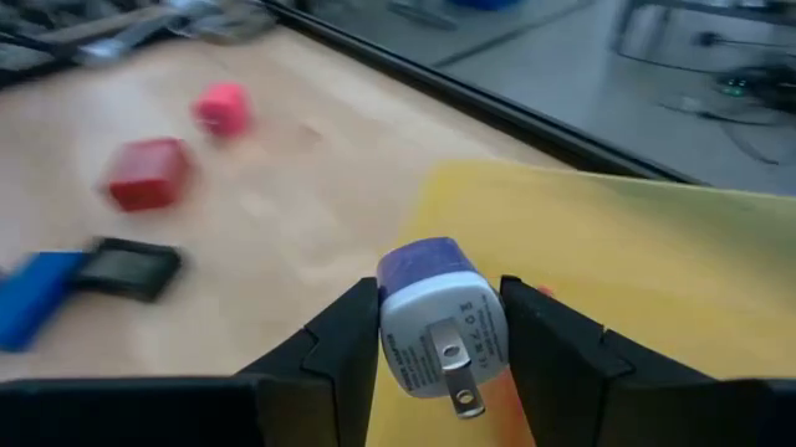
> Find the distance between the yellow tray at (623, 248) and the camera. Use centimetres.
It's 20.8 centimetres away.
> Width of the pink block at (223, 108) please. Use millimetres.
About 53 millimetres, judging by the image.
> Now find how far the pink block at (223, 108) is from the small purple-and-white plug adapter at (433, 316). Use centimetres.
My estimate is 33.0 centimetres.
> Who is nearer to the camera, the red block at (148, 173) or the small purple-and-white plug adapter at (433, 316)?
The small purple-and-white plug adapter.
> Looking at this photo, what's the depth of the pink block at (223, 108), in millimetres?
I'd say 350 millimetres.
